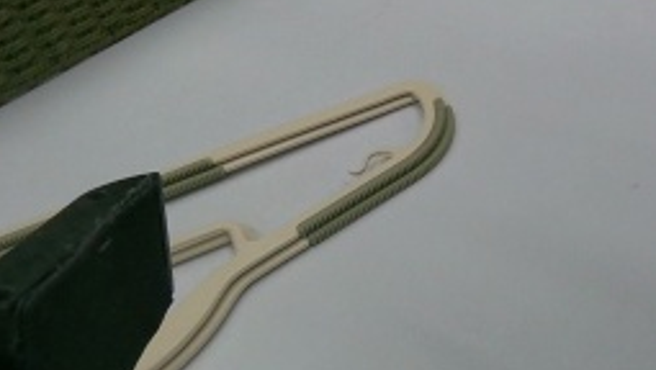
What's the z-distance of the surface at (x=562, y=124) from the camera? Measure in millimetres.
roughly 290 millimetres
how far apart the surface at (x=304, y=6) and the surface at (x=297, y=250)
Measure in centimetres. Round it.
roughly 27 centimetres
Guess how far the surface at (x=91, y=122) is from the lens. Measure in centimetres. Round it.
roughly 38 centimetres
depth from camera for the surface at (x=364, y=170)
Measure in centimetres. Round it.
roughly 29 centimetres
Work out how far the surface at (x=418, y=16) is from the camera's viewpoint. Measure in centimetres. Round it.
roughly 41 centimetres
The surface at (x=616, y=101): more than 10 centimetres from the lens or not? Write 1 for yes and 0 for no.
1
